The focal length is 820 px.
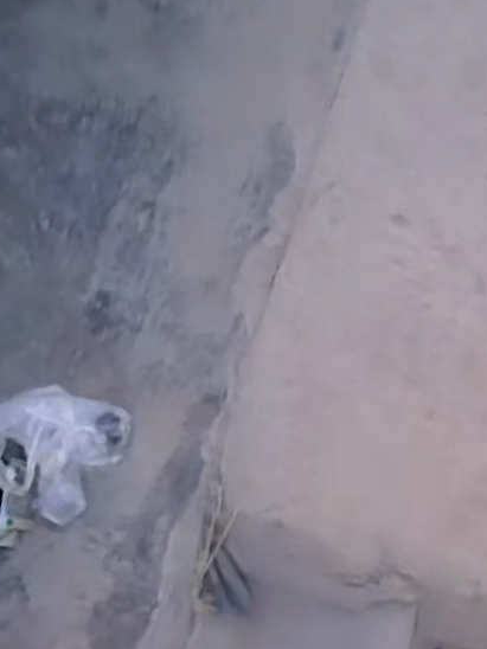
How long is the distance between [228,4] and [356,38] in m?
0.202

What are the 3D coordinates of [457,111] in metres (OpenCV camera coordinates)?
(0.326, -0.324, 1.207)

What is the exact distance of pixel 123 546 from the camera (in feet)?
3.537

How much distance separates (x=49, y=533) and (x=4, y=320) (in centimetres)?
29.4

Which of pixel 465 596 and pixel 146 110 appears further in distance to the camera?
pixel 146 110

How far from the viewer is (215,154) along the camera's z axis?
3.959 feet

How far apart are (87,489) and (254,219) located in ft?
1.373

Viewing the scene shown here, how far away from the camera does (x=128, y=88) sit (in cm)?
123.8

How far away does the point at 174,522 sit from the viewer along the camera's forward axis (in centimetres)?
107.3

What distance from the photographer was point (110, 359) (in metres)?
1.148

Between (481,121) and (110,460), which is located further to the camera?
(481,121)

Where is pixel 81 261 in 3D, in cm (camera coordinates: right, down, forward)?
(-22.8, -9.3, 119.7)

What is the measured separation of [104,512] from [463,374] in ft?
1.657

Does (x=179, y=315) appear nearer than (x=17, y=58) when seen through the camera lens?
Yes

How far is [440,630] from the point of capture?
116.5 centimetres

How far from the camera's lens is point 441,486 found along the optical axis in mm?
1101

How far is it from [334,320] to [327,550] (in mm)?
297

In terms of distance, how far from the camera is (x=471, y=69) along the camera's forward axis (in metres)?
1.219

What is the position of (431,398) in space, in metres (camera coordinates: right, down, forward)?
(0.257, 0.100, 1.123)

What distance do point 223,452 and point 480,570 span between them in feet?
1.204

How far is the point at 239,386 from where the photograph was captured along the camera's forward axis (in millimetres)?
1110

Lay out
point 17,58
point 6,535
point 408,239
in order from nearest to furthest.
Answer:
point 6,535 → point 408,239 → point 17,58

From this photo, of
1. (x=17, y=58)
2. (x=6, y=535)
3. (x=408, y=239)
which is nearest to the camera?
(x=6, y=535)
